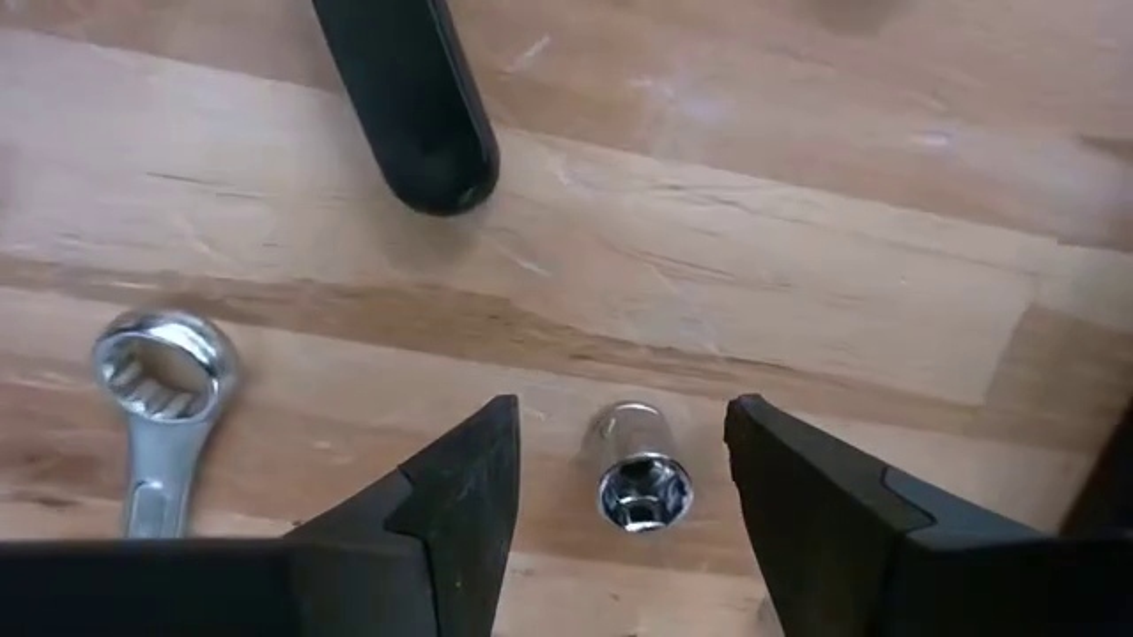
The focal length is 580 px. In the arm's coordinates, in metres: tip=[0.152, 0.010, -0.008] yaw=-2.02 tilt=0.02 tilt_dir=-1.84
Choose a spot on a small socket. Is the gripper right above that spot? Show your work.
Small socket: at (638, 482)
Spot straight below the gripper: (627, 398)
Offset right in the image ≈ 0.001 m
Offset up in the image ≈ -0.009 m
Image right, in the arm's axes = (cos(yaw), sin(yaw)) = (cos(-2.02), sin(-2.02)) = (-0.434, -0.901)
Image up, in the arm's axes = (-sin(yaw), cos(yaw)) = (0.901, -0.434)
Move = offset right × image right + offset up × image up = 0.001 × (-0.434, -0.901) + (-0.009) × (0.901, -0.434) = (-0.009, 0.003) m
Target = tip + move = (0.152, 0.010) + (-0.009, 0.003) = (0.143, 0.013) m
Length of the move = √((-0.009)² + 0.003²) = 0.009 m
Lined up (within 0.02 m)? 0.009 < 0.02, so yes
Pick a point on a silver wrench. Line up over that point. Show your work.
Silver wrench: at (161, 399)
Spot straight below the gripper: (627, 398)
Offset right in the image ≈ -0.089 m
Offset up in the image ≈ 0.004 m
Image right, in the arm's axes = (cos(yaw), sin(yaw)) = (cos(-2.02), sin(-2.02)) = (-0.434, -0.901)
Image up, in the arm's axes = (-sin(yaw), cos(yaw)) = (0.901, -0.434)
Move = offset right × image right + offset up × image up = -0.089 × (-0.434, -0.901) + 0.004 × (0.901, -0.434) = (0.042, 0.078) m
Target = tip + move = (0.152, 0.010) + (0.042, 0.078) = (0.194, 0.088) m
Length of the move = √(0.042² + 0.078²) = 0.089 m
Lined up before moving (within 0.02 m)? 0.089 ≥ 0.02, so no
